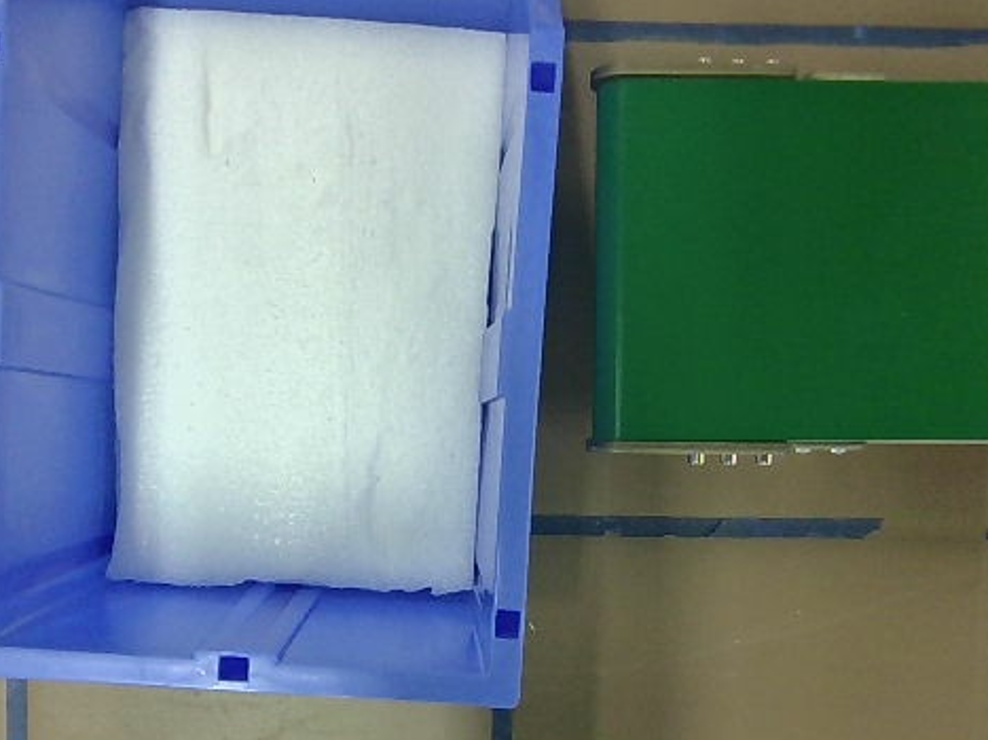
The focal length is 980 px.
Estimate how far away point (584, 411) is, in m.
0.478
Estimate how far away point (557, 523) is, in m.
0.481
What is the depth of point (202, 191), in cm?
44.1
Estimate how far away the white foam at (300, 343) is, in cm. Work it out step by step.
Physical span ≈ 25.3 cm
Edge pixels: (290, 580), (316, 20)
Apparent span = √((316 - 290)² + (580 - 20)²) = 561 px
Distance = focal length × physical span / apparent span = 980 × 25.3 / 561 = 44.2 cm
